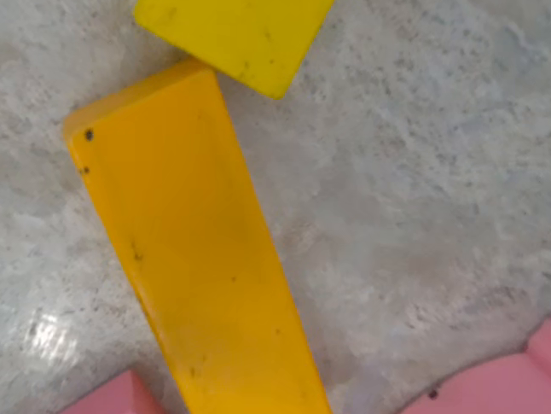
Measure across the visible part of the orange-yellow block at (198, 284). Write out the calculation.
Real size ≈ 2.9 cm
Edges: (143, 309), (276, 249)
Apparent size = √((276 - 143)² + (309 - 249)²) = 146 px
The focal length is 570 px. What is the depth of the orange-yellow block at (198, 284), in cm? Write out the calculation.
Distance from the camera = focal length × real size / apparent size = 570 × 2.9 / 146 = 11.3 cm
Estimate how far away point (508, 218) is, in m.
0.144
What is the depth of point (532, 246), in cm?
14.8
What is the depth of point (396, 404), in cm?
15.6
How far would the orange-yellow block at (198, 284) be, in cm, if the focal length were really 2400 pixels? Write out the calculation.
Distance from the camera = focal length × real size / apparent size = 2400 × 2.9 / 146 = 47.7 cm
